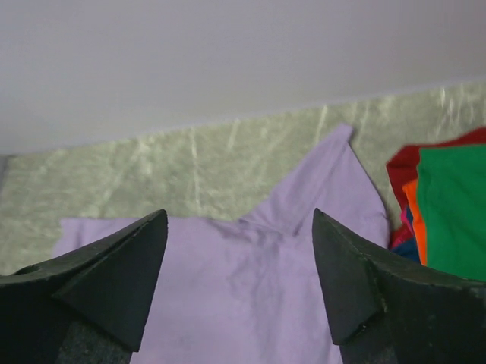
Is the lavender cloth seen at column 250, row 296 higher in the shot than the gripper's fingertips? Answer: No.
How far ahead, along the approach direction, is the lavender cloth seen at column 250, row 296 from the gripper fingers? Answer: About 6.7 centimetres along the axis.
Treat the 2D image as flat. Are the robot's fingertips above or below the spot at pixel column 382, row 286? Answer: In the 2D image, the robot's fingertips are above the spot at pixel column 382, row 286.
